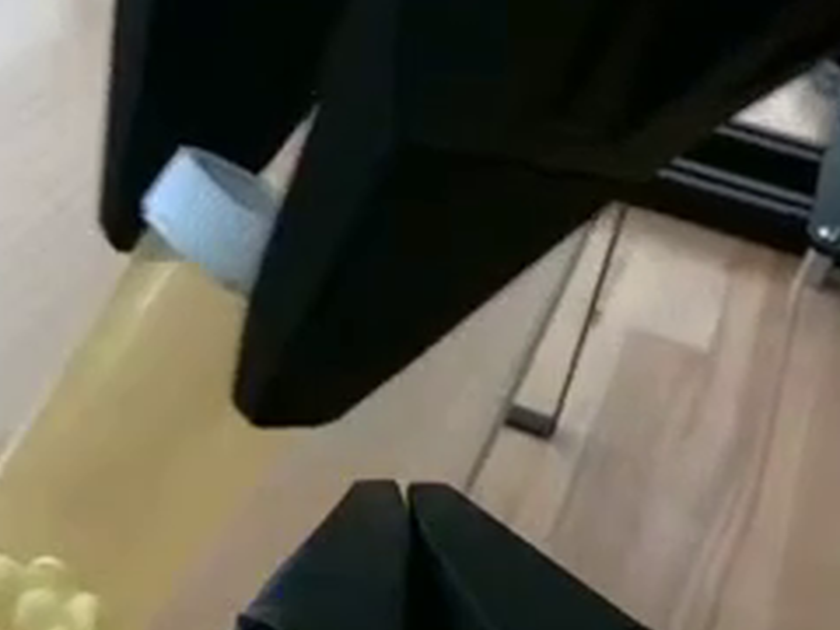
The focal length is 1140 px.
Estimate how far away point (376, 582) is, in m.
0.08
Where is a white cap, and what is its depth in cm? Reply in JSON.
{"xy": [208, 208], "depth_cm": 10.4}
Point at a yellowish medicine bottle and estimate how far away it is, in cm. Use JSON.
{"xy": [120, 477], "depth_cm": 11.4}
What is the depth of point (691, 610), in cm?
36.9
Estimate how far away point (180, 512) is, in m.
0.12
